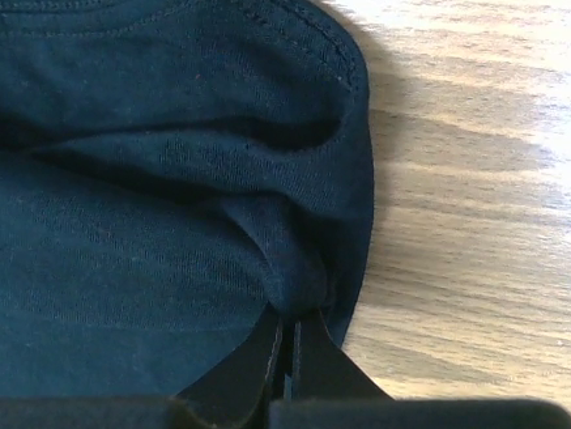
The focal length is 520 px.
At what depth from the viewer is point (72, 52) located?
129 mm

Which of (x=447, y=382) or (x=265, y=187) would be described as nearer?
(x=265, y=187)

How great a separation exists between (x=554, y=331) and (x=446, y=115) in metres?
0.067

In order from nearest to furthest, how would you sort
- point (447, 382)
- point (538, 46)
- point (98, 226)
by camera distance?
point (538, 46) → point (98, 226) → point (447, 382)

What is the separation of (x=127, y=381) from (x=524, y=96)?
14.7 centimetres

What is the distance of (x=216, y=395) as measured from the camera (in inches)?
3.17

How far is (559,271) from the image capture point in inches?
4.79

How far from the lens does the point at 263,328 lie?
0.118 m

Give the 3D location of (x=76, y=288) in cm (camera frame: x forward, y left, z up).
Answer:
(12.8, 5.1, -1.8)

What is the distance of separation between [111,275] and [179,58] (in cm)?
5.3

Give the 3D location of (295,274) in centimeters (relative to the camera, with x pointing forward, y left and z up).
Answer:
(11.7, -0.2, -1.4)

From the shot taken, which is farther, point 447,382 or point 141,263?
point 447,382

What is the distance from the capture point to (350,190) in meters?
0.119

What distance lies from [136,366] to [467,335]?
0.343ft

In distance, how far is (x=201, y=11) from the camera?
113 mm

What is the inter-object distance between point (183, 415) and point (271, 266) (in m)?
0.078

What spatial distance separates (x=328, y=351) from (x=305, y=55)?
0.062 m

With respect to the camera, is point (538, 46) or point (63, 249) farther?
point (63, 249)

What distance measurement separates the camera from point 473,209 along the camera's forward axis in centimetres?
12.1

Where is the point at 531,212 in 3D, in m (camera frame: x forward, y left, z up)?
(0.117, -0.057, 0.000)

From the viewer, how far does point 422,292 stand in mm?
139

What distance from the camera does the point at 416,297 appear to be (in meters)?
0.141

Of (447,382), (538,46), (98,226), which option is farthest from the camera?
(447,382)
